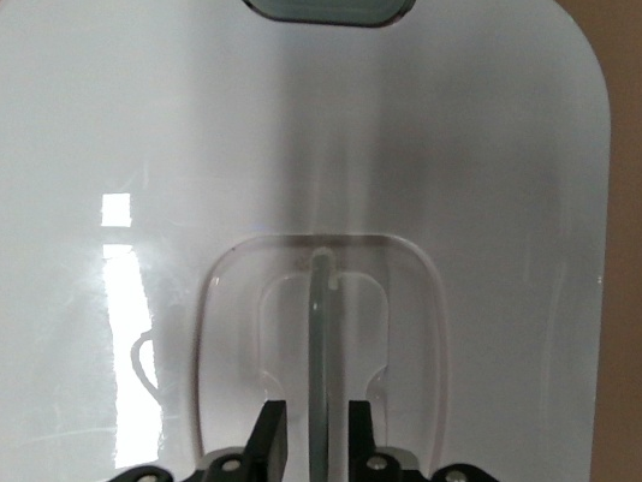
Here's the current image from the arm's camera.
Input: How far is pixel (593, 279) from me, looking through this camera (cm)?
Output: 19.4 centimeters
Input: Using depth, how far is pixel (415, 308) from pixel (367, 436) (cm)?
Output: 6.5 centimeters
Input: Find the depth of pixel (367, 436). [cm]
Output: 13.3 centimeters
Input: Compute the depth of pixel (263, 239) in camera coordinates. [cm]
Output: 17.9 centimeters
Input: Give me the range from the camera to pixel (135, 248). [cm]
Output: 17.4 centimeters
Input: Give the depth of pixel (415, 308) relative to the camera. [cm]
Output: 18.6 centimeters
